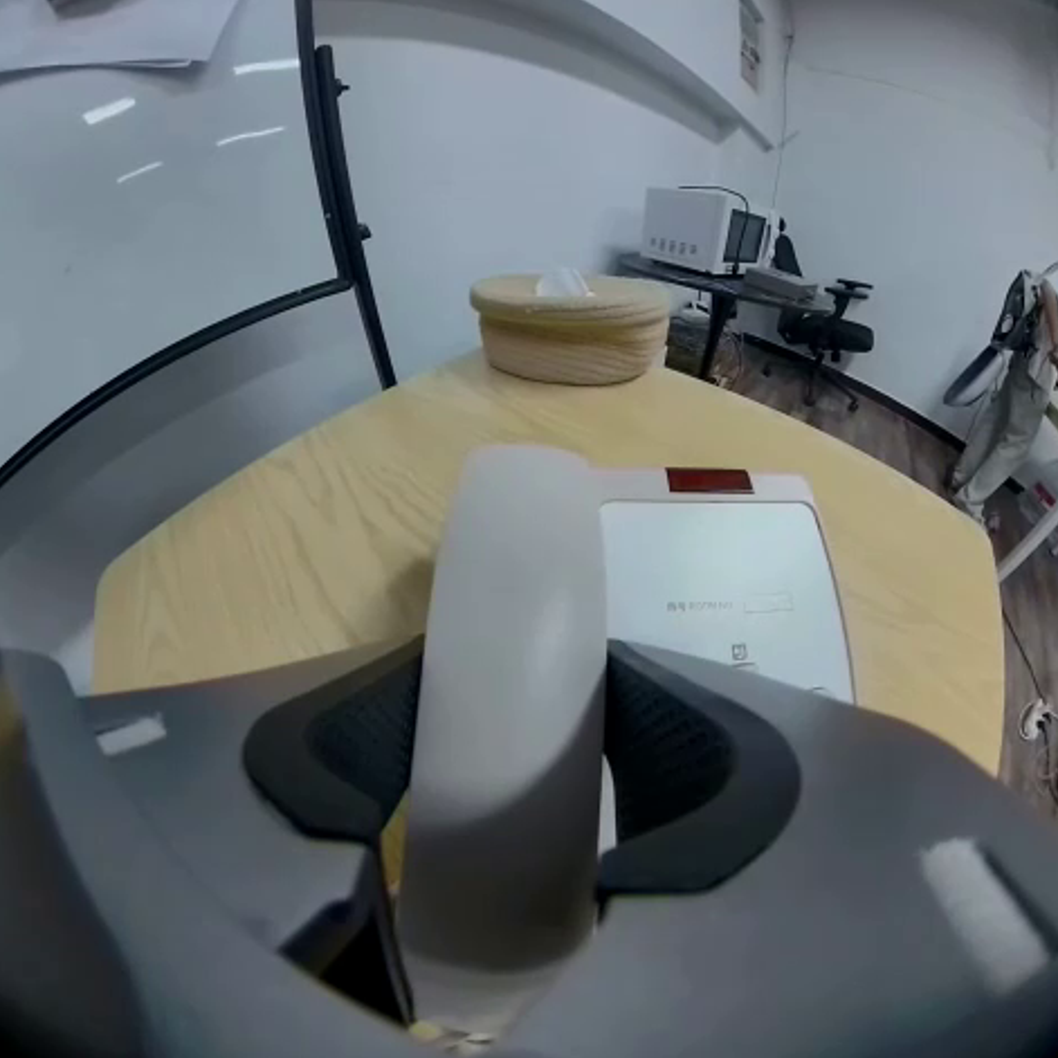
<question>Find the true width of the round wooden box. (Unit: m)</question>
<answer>Roughly 0.088 metres.</answer>
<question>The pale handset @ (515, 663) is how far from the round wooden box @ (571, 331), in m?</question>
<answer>They're about 0.293 metres apart.</answer>
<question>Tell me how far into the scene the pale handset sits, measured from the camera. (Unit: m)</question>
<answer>It's about 0.077 metres away.</answer>
